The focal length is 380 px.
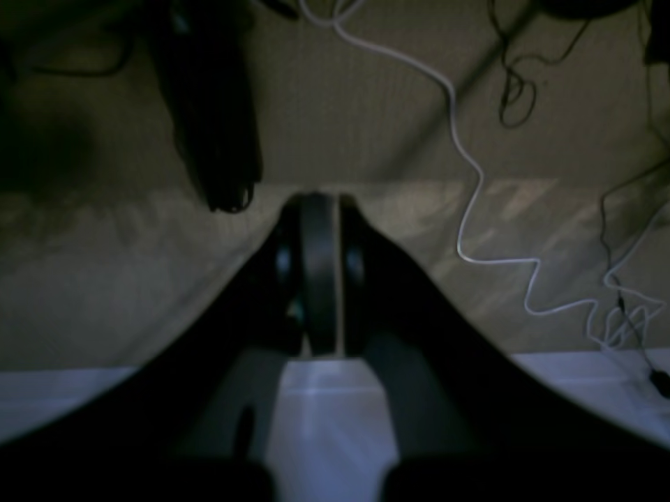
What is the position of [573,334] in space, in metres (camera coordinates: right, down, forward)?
(0.757, 0.265, 1.213)

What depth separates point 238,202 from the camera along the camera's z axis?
763 mm

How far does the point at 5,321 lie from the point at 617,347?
1.826m

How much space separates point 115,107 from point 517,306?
108.2cm

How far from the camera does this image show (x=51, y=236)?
32.08 inches

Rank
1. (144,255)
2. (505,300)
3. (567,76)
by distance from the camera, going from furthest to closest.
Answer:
1. (505,300)
2. (144,255)
3. (567,76)

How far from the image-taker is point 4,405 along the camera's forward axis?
106.1 cm

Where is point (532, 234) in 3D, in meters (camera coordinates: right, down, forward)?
(0.477, -0.040, 0.927)

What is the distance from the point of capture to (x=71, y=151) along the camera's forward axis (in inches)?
27.60

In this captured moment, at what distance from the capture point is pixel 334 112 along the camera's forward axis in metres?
0.690

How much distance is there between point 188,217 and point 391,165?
439mm

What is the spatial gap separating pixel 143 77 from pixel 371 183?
45.1 centimetres

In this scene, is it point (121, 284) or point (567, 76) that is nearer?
point (567, 76)

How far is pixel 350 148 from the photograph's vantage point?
0.738 meters

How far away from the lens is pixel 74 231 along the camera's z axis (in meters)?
0.812

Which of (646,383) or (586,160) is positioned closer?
(586,160)

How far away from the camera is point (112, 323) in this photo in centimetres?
100.0

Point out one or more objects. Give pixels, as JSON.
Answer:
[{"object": "white cable", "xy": [463, 223]}]
